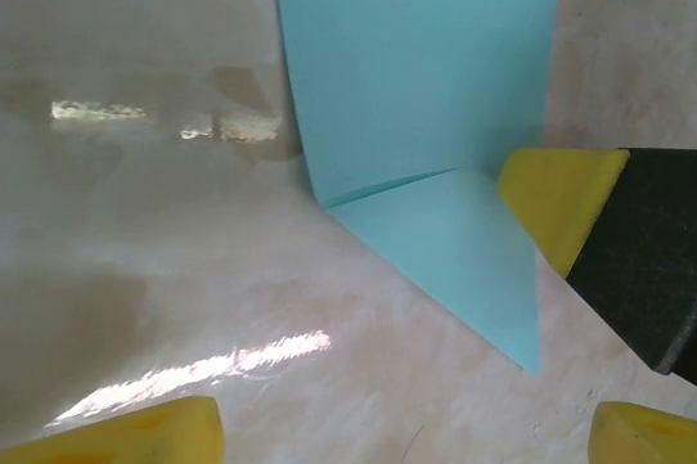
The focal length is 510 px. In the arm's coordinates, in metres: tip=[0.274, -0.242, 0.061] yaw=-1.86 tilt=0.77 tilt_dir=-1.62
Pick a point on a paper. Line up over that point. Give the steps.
Paper: pixel (418, 26)
Going straight down, the gripper lands at: (279, 335)
Gap right in the image ≈ 0.045 m
Gap up in the image ≈ 0.076 m
Image right, in the arm's axes = (cos(yaw), sin(yaw)) = (cos(-1.86), sin(-1.86)) = (-0.285, -0.958)
Image up, in the arm's axes = (-sin(yaw), cos(yaw)) = (0.958, -0.285)
Move = gap right * image right + gap up * image up = 0.045 * (-0.285, -0.958) + 0.076 * (0.958, -0.285) = (0.060, -0.065) m
Goal = tip + move = (0.274, -0.242) + (0.060, -0.065) = (0.334, -0.307) m
Distance to move = sqrt(0.060^2 + (-0.065)^2) = 0.088 m
Already lined up (within 0.02 m)? 0.088 >= 0.02, so no
